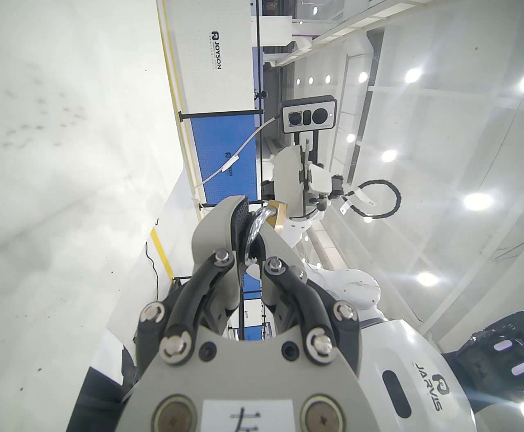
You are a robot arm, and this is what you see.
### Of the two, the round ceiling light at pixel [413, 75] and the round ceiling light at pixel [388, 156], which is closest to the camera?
The round ceiling light at pixel [413, 75].

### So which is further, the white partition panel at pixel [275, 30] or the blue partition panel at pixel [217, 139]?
The white partition panel.

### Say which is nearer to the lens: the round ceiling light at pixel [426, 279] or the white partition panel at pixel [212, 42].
The white partition panel.

